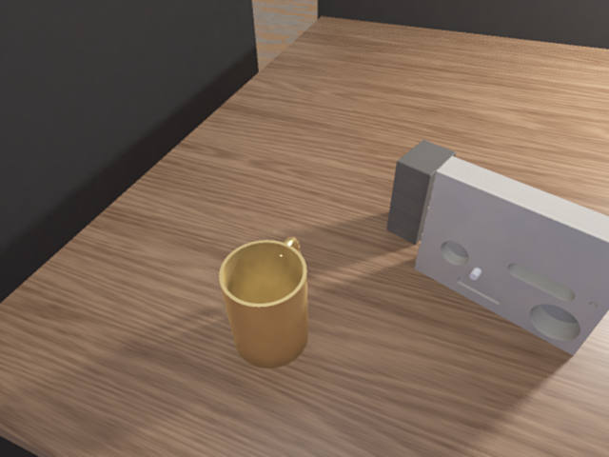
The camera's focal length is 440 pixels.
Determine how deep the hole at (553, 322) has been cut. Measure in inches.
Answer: 1
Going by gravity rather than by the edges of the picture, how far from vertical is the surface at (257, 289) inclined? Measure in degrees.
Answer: 0
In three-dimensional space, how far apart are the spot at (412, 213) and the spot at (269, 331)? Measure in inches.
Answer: 9
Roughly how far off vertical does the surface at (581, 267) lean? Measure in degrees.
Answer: 0
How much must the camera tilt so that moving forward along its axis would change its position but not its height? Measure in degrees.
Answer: 44
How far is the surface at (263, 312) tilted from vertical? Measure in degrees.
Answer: 0
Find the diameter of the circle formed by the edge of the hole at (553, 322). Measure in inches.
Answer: 2
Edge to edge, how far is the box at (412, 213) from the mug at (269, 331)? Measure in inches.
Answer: 5
